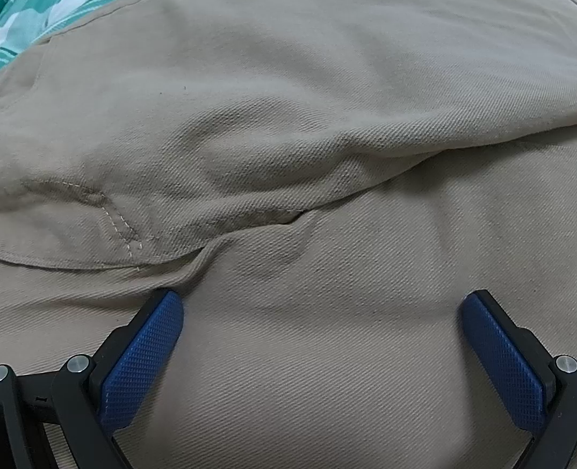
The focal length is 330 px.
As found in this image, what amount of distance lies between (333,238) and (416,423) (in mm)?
58

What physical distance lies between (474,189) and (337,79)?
6.7 centimetres

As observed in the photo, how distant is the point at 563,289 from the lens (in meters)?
0.078

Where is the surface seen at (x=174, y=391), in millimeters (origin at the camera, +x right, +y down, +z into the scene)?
(-33, 45, 83)

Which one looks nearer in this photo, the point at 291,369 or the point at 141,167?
the point at 291,369

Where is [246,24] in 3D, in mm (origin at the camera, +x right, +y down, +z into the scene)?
(-24, -107, 146)

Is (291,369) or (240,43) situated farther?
(240,43)

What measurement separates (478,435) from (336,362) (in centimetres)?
4.7

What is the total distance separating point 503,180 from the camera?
0.098m

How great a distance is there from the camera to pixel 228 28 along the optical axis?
14.5 cm

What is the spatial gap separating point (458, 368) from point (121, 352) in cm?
8.8

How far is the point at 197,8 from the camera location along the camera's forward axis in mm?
159

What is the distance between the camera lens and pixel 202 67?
0.433ft

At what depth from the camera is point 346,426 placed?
73mm

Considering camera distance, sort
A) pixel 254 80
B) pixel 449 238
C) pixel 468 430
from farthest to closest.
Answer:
pixel 254 80 → pixel 449 238 → pixel 468 430

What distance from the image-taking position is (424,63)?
110 millimetres

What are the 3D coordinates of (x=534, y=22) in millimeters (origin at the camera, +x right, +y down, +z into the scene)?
(167, -142, 145)

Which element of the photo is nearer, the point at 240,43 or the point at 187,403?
the point at 187,403

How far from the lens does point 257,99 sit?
0.106 meters

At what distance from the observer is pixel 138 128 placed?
0.349 ft

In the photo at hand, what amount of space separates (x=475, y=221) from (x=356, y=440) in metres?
0.074

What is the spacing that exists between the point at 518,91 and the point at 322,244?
0.312ft

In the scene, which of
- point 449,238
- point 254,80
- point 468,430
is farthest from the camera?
point 254,80
